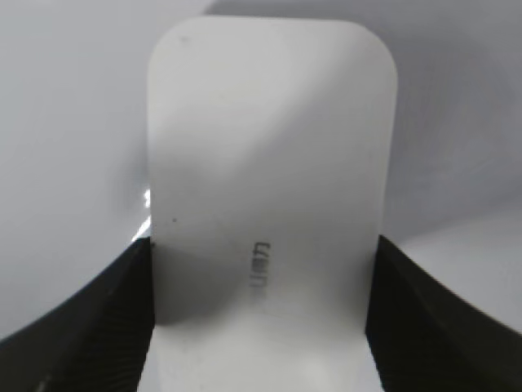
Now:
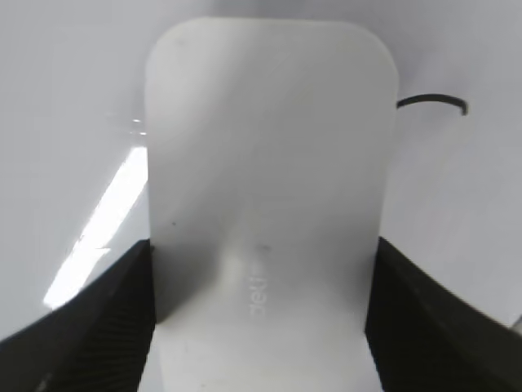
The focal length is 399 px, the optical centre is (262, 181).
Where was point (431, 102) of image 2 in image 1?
out of view
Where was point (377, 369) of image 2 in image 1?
on the gripper
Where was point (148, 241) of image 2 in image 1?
on the gripper
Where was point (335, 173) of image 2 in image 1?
out of view
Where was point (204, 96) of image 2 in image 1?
out of view
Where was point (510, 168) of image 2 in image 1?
out of view
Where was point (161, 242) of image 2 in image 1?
moved
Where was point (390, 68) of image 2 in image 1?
moved
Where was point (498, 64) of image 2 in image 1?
out of view
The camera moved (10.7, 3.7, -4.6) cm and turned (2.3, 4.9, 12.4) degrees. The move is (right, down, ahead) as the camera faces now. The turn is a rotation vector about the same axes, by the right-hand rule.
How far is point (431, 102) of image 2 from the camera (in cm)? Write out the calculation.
Same point in image 1: out of view, so can't triangulate
Depth ≈ 20.1 cm
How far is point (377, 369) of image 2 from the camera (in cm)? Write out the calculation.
Same point in image 1: it moves with the camera, so can't triangulate
Depth ≈ 10.4 cm
